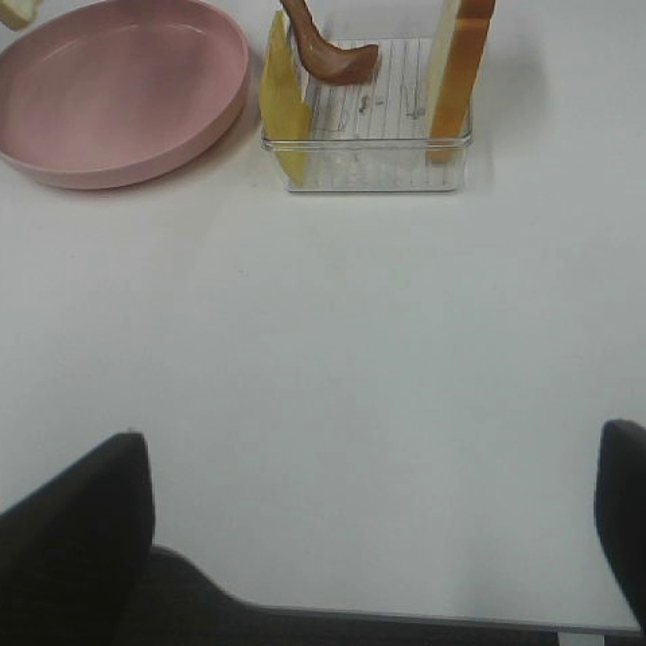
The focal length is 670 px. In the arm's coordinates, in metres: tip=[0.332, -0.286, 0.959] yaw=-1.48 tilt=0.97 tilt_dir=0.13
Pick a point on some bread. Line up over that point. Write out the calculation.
Bread: at (464, 23)
Spot straight below the gripper: below the picture
Error right in the picture ≈ 0.052 m
Error up in the picture ≈ 0.295 m
Picture right, in the arm's axes = (cos(yaw), sin(yaw)) = (cos(-1.48), sin(-1.48)) = (0.091, -0.996)
Picture up, in the arm's axes = (-sin(yaw), cos(yaw)) = (0.996, 0.091)
Move = error right * picture right + error up * picture up = 0.052 * (0.091, -0.996) + 0.295 * (0.996, 0.091) = (0.299, -0.025) m
New position = tip + move = (0.332, -0.286) + (0.299, -0.025) = (0.631, -0.311) m
Length of the move = sqrt(0.299^2 + (-0.025)^2) = 0.300 m
Lined up to begin with (within 0.02 m)? 0.300 >= 0.02, so no
